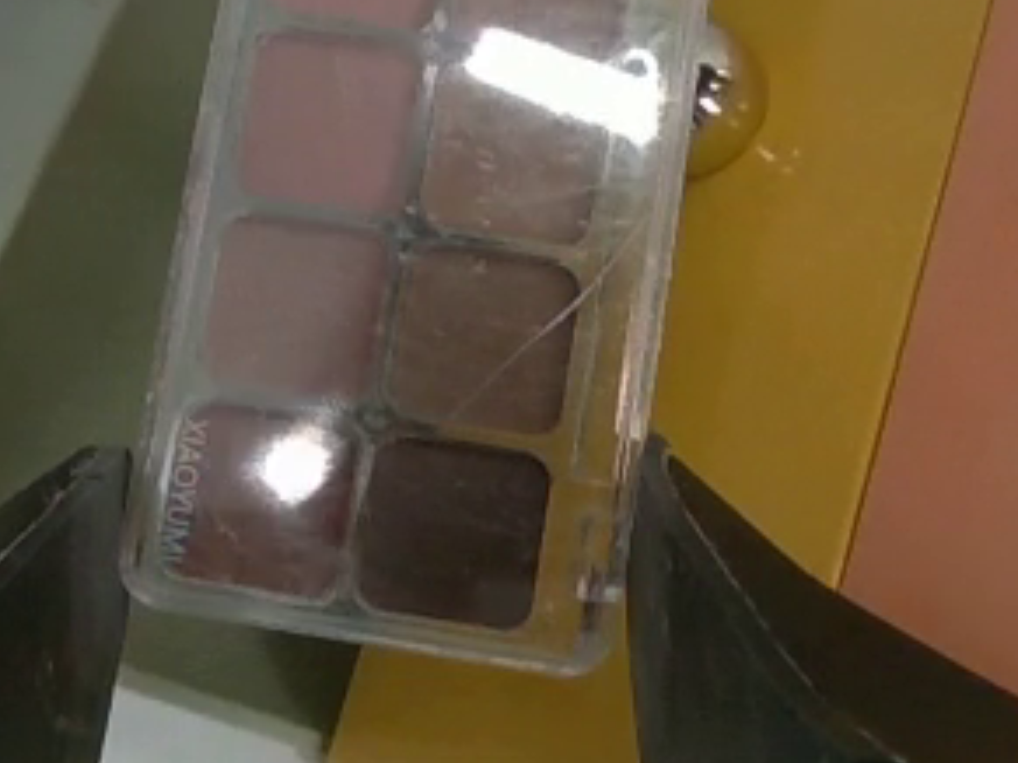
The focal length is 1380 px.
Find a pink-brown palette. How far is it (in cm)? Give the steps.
Position in the image: (446, 113)
Edges: (222, 23), (684, 103)
Size in the image = √((684 − 222)² + (103 − 23)²) = 469 px
Real size ≈ 5.1 cm
Depth = focal length × real size ÷ size in the image = 1380 × 5.1 ÷ 469 = 15.0 cm
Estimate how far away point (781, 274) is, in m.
0.180
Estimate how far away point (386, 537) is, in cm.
14.3
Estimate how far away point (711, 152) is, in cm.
19.2
